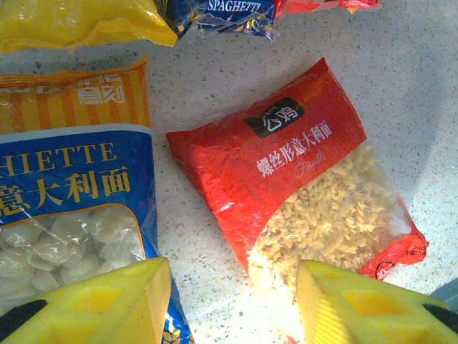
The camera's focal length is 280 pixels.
1. How much more forward travel do the fingers need to be level with the red bag @ (285, 172)? Round it.
0.12 meters
2. How much more forward travel do the fingers need to be level with the blue-yellow bag @ (71, 208)? Round it.
0.06 meters
3. Should you shift left or right to be lined up with the blue-yellow bag @ (71, 208)?
Left
4. If you want to line up with the red bag @ (285, 172), is it a left or a right move?
Right
